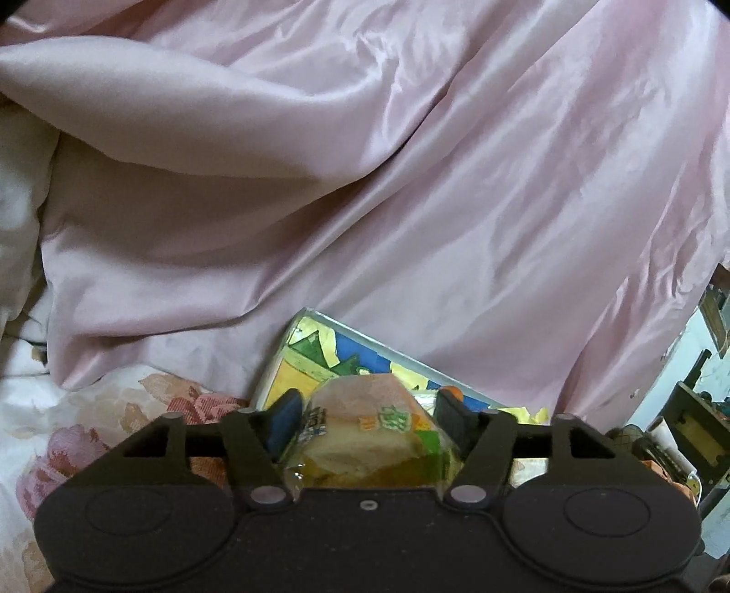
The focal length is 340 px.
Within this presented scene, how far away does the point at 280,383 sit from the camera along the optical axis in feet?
0.869

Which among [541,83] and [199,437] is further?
[541,83]

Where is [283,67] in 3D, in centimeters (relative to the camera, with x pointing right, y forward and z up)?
(-6.7, 21.2, 19.5)

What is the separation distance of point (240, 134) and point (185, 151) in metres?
0.029

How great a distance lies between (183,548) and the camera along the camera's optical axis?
1.57 inches

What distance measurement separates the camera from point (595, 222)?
1.250 feet

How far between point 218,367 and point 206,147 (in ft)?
0.537

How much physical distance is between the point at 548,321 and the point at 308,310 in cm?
35.1

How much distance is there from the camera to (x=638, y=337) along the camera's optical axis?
0.513m

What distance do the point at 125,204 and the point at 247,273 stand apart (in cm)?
12.8

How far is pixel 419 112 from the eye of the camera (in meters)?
0.252

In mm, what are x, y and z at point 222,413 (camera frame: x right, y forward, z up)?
(-93, 197, -63)

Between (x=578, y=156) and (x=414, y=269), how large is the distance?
0.282 metres

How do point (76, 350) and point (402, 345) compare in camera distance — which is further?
point (402, 345)

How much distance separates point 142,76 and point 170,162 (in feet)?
0.171

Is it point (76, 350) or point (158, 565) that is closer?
point (158, 565)

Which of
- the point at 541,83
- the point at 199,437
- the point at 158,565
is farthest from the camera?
the point at 541,83

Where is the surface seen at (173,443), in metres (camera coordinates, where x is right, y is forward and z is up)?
(-0.051, 0.073, -0.034)

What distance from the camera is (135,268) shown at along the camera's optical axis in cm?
20.1

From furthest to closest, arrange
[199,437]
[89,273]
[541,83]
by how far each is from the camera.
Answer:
[541,83], [89,273], [199,437]

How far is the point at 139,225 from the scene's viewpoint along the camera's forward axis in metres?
0.184

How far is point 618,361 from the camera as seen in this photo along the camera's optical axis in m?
0.531

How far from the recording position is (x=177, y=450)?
0.070 metres
